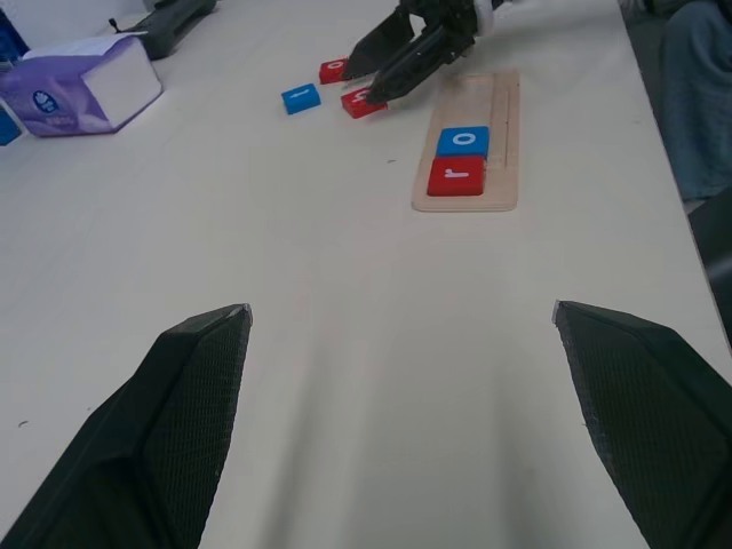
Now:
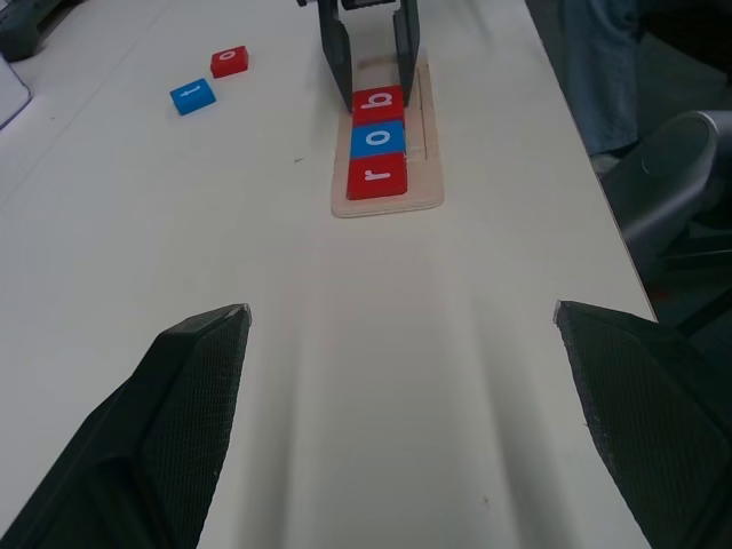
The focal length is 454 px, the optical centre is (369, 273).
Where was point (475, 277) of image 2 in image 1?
[537, 273]
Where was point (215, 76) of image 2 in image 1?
[322, 82]
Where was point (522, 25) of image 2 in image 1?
[616, 55]
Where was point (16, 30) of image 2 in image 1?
[159, 34]
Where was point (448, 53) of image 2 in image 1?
[539, 75]
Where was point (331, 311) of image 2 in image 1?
[400, 287]
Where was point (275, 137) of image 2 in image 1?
[368, 138]
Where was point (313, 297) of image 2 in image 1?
[386, 274]
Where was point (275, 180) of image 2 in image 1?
[363, 173]
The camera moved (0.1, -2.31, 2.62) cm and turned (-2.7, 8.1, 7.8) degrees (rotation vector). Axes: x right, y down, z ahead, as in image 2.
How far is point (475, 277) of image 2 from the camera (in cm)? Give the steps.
Same point in image 1: (537, 273)
Lens distortion: small
Without the rotation = (537, 273) rotated by (2.7, -8.1, -7.8) degrees = (465, 234)
Shift in y = 234 - 277 = -43 px
Pixels from centre = 234 - 273 = -39 px
Depth = (focal length * move down - pixels from centre * move ahead) / shift = (454 * (-2.31) - (-39) * 2.62) / (-43) = (-1048.74 - (-102.18)) / (-43) = -946.56 / (-43) = 22.0 cm
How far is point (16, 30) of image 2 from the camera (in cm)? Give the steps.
Same point in image 1: (159, 34)
Lens distortion: too large to triangulate
Estimated depth ~ 56.0 cm
